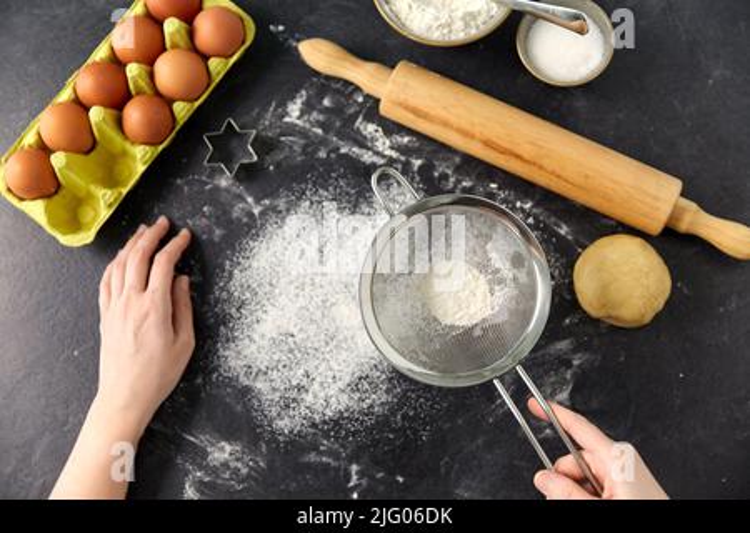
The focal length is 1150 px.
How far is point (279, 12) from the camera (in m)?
0.951
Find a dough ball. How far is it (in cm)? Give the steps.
Position in the image: (622, 280)
Opposite edges: (579, 260), (665, 302)
Apparent span = √((665 - 579)² + (302 - 260)²) = 96 px
Physical span ≈ 7.4 cm
Depth = focal length × physical span / apparent span = 1150 × 7.4 / 96 = 88.6 cm
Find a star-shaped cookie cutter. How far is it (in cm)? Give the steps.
Position in the image: (225, 134)
Opposite edges: (215, 165), (245, 130)
Apparent span = √((245 - 215)² + (165 - 130)²) = 46 px
Physical span ≈ 3.7 cm
Depth = focal length × physical span / apparent span = 1150 × 3.7 / 46 = 92.5 cm
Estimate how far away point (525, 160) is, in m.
0.889
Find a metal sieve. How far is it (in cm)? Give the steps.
Position in the image: (464, 325)
Opposite edges: (380, 169), (600, 492)
Apparent span = √((600 - 380)² + (492 - 169)²) = 391 px
Physical span ≈ 29.9 cm
Depth = focal length × physical span / apparent span = 1150 × 29.9 / 391 = 87.9 cm
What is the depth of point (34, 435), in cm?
93.7
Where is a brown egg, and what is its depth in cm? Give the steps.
Position in the image: (180, 75)
Opposite edges: (154, 65), (207, 85)
Apparent span = √((207 - 154)² + (85 - 65)²) = 57 px
Physical span ≈ 4.4 cm
Depth = focal length × physical span / apparent span = 1150 × 4.4 / 57 = 88.8 cm
